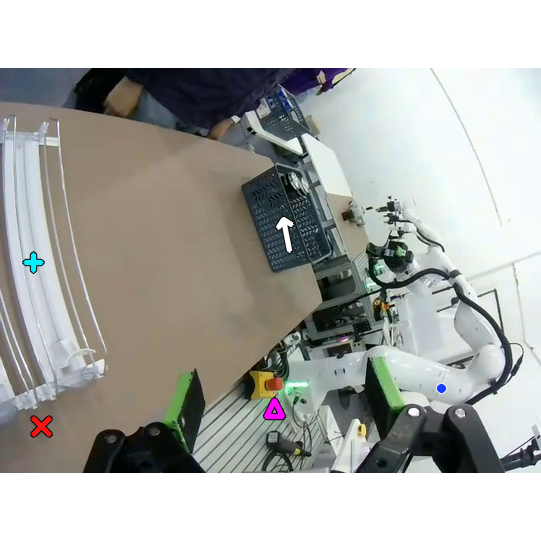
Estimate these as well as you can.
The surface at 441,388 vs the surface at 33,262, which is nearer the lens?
the surface at 33,262

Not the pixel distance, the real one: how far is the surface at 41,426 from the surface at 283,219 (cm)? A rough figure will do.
73 cm

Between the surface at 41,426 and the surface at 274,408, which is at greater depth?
the surface at 274,408

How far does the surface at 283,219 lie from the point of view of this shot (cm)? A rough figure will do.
83 cm

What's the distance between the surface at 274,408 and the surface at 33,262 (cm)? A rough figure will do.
81 cm

